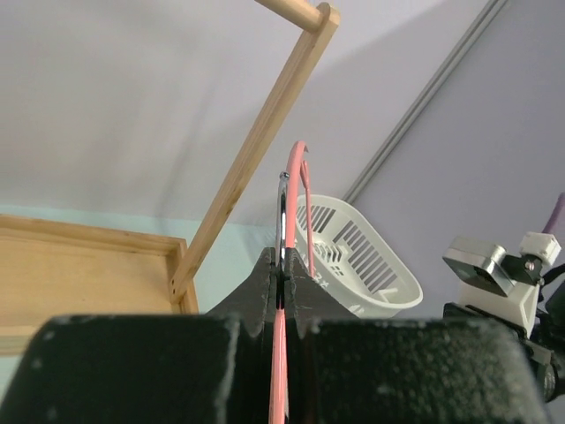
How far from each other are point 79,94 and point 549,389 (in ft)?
2.385

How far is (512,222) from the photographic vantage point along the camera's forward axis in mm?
783

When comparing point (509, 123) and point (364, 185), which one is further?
point (364, 185)

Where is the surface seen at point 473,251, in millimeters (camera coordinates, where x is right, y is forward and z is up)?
(146, 265, -28)

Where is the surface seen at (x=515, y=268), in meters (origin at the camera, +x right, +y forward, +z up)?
(0.166, 0.246, -0.039)

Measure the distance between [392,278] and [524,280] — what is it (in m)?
0.755

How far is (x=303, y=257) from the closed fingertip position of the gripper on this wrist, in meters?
0.684

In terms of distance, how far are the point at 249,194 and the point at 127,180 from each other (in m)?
0.314

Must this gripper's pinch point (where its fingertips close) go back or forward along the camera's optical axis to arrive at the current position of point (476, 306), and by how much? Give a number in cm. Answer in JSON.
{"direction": "forward", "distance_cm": 13.6}

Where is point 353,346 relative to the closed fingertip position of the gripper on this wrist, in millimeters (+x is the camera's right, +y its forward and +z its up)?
(8, -117, 5)

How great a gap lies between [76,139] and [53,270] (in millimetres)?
242

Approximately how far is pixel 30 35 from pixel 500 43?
97.1cm

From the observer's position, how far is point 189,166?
79.0 cm

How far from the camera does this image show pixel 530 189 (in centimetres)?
76.1

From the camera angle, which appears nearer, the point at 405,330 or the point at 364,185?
the point at 405,330

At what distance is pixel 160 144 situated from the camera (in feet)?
2.356

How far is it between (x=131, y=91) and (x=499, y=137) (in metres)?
0.816

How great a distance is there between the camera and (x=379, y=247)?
40.20 inches

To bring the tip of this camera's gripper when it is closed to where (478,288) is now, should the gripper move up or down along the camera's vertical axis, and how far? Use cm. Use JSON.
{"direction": "down", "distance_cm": 4.3}

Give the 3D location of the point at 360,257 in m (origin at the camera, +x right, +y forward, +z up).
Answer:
(0.233, 1.069, -0.133)

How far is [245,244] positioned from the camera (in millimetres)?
952

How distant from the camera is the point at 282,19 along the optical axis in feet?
2.136

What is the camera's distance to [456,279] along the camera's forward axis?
86.7cm

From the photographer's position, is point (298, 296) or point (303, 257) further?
point (303, 257)

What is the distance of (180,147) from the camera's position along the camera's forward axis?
2.442 ft

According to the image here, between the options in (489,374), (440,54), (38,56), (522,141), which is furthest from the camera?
(440,54)

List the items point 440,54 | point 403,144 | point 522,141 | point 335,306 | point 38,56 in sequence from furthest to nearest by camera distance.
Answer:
point 403,144 → point 440,54 → point 522,141 → point 38,56 → point 335,306
